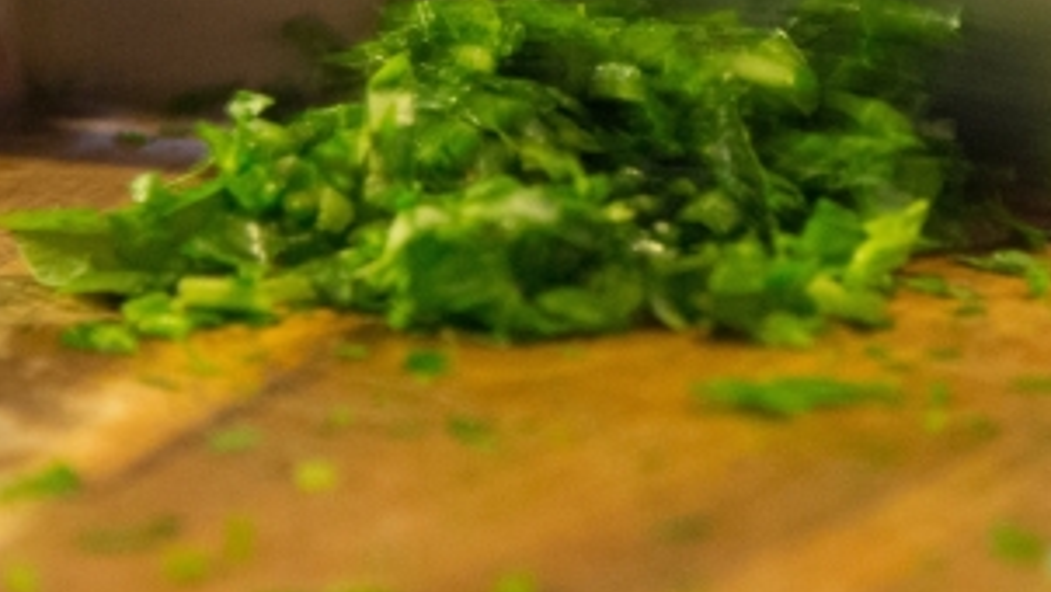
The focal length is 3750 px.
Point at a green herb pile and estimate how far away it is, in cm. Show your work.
Location: (551, 179)
Endpoints: (22, 242), (948, 137)
Size in the image = sqrt((948 - 22)^2 + (242 - 137)^2) = 932 px
Real size ≈ 7.6 cm
Distance = focal length * real size / size in the image = 3750 * 7.6 / 932 = 30.6 cm
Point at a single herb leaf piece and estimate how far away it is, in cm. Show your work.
Location: (795, 395)
Endpoints: (697, 398), (899, 391)
Size in the image = sqrt((899 - 697)^2 + (398 - 391)^2) = 202 px
Real size ≈ 1.5 cm
Distance = focal length * real size / size in the image = 3750 * 1.5 / 202 = 27.8 cm
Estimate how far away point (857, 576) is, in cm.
25.4
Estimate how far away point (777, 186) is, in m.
0.31
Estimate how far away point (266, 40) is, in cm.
33.1
